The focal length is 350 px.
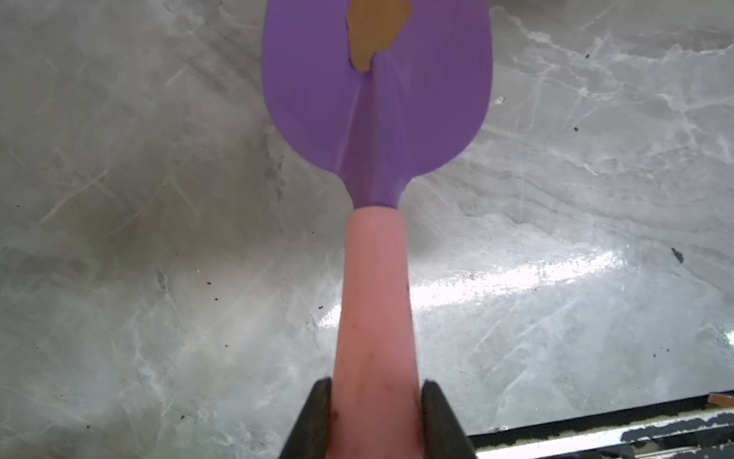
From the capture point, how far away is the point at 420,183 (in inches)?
7.12

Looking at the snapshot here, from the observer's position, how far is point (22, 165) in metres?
0.191

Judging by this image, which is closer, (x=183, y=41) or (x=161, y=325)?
(x=183, y=41)

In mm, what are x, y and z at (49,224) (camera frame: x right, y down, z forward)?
(-174, -4, 196)

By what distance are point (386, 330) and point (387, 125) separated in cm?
5.7

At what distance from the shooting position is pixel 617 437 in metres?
0.202

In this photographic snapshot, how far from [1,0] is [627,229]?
1.114 ft

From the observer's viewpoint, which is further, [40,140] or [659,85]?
[40,140]

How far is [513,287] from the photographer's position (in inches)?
7.43

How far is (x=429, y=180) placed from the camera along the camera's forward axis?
18.0 centimetres

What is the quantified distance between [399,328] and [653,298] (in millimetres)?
175

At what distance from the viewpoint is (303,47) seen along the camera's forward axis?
0.110 metres

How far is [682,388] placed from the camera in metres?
0.194

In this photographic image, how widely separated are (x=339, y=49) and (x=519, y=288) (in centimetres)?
14.6

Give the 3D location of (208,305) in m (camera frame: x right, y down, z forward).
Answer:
(-0.088, 0.039, 0.200)

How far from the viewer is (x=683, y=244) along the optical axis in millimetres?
179

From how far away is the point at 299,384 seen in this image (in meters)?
0.206

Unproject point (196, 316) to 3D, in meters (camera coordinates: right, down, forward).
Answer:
(-0.095, 0.044, 0.201)

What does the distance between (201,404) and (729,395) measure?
0.964 feet

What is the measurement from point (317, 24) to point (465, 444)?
113 millimetres
